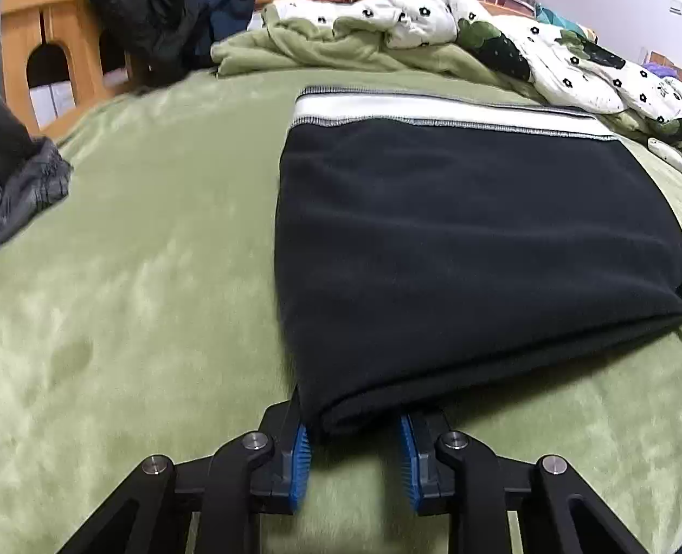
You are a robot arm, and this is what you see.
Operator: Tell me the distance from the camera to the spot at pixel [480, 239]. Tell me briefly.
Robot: 13.7cm from the camera.
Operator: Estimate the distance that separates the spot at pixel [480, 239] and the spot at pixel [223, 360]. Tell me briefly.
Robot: Best guess: 12.4cm.
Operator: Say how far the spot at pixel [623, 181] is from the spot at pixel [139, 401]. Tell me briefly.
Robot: Best guess: 36.0cm.
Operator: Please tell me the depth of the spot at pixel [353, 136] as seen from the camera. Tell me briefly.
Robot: Close to 22.6cm.
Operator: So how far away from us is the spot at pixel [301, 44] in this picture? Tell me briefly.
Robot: Close to 62.2cm.
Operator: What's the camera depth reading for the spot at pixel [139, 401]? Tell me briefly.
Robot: About 11.7cm.
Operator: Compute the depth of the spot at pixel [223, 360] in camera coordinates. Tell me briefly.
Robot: Looks like 13.4cm.
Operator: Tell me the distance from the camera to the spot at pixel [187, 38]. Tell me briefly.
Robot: Approximately 60.6cm.
